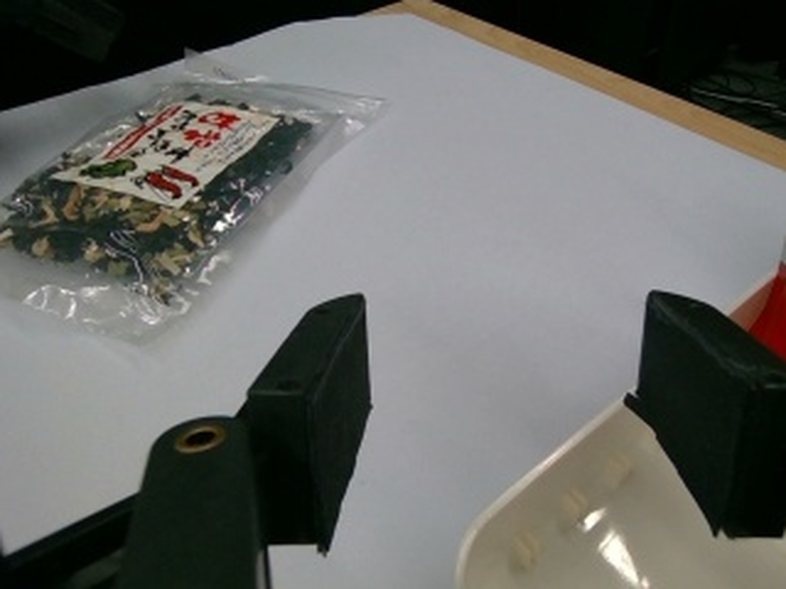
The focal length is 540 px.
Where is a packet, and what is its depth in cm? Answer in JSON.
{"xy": [101, 239], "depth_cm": 30.9}
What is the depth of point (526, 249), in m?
0.326
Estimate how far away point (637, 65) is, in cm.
154.7
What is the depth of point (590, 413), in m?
0.249
